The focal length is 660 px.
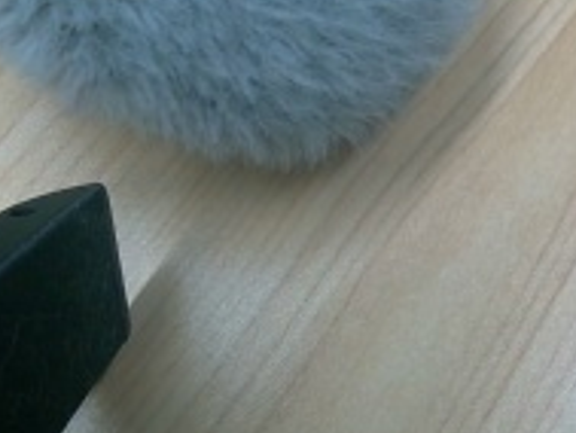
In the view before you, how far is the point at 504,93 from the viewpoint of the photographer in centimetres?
10.6

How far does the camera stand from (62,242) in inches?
2.95

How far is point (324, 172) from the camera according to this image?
0.346 feet

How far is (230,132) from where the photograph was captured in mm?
90

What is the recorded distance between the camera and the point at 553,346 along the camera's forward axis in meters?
0.089

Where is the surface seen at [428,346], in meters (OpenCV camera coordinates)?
(0.020, 0.018, 0.092)

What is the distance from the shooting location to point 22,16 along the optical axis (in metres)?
0.085

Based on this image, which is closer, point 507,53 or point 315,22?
point 315,22

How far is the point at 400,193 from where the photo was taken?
0.102m

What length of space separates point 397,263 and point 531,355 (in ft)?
0.077

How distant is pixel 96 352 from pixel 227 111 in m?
0.033

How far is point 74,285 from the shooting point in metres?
0.077

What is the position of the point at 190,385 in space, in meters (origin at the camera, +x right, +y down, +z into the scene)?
(-0.013, 0.024, 0.095)

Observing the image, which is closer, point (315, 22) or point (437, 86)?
point (315, 22)

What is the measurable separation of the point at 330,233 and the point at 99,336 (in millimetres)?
36

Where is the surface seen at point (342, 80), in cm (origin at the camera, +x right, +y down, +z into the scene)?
(0.8, -1.8, 8.9)

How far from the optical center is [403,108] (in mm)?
108

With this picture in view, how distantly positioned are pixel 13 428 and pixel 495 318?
61 mm

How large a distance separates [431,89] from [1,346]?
74 mm

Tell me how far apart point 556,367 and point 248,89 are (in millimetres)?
56
